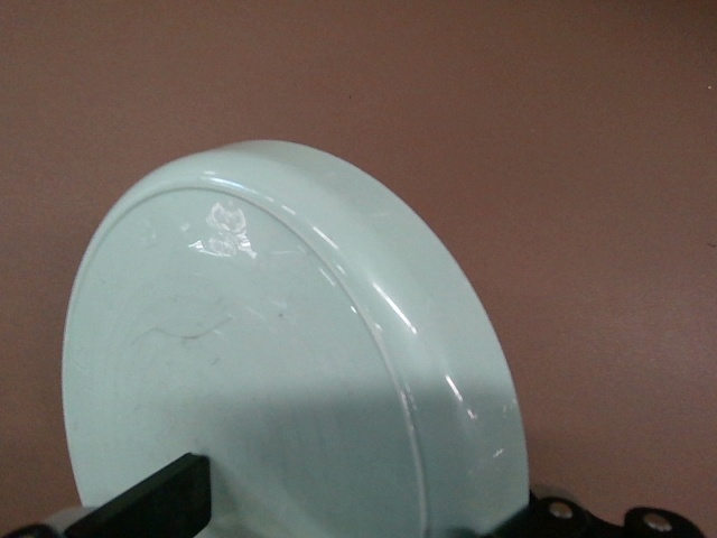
Is the spot at pixel 495,175 farther from the camera than the spot at pixel 328,286, or is it the other way around? The spot at pixel 495,175.
How long would a straight line from the spot at pixel 546,319 to the spot at pixel 648,381 be? In millimeters, please. 64 mm.
distance from camera to the green plate @ 281,359? In millimeters, please. 107 mm.
Can you measure the spot at pixel 103,42 to the green plate @ 281,359? In millimeters, please. 202 mm.
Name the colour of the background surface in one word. Brown
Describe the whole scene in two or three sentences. A shiny, pale green-white round object that looks like a plate or shallow dish stands tilted in front of a plain brown surface. Light glints off its rim and flat face, and a shadow falls across its lower part. Black gripper parts show at the bottom left and bottom right.
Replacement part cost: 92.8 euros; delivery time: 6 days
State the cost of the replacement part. 92.8 euros
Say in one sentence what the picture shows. A pale, glossy round dish, seen from its underside, is tilted up between black gripper parts against a plain brown background.
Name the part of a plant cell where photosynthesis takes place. The chloroplast
